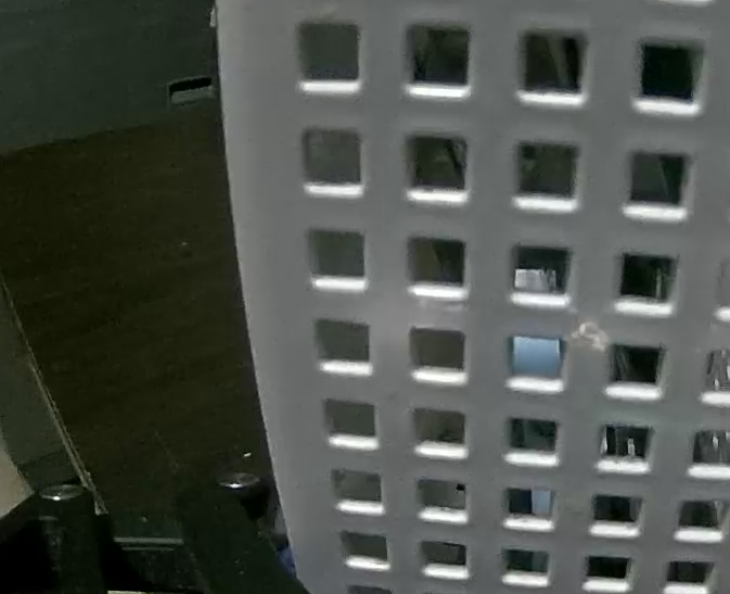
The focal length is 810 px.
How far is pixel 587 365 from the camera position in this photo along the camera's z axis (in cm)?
7.8

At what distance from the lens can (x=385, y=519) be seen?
9.4 centimetres

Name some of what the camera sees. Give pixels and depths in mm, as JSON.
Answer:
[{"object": "white perforated utensil holder", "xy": [589, 111], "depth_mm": 67}]

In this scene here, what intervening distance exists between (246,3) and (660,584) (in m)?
0.08

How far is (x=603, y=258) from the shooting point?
0.239 feet

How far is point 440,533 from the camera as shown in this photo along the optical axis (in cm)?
9.3

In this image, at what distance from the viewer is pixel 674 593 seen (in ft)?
0.29

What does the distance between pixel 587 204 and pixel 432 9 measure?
0.074ft

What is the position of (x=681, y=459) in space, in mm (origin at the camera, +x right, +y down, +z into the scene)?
(33, 18, 81)

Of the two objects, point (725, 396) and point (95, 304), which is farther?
point (95, 304)

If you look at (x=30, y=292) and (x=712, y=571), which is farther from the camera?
(x=30, y=292)

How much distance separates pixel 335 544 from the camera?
9.7 cm

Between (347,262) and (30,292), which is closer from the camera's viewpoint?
(347,262)

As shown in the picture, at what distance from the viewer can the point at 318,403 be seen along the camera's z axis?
0.288ft

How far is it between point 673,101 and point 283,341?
0.05 metres

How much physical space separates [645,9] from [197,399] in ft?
0.66

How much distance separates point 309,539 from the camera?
9.8cm

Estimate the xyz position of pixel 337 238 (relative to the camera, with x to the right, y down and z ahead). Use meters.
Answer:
(-0.003, -0.006, 0.081)
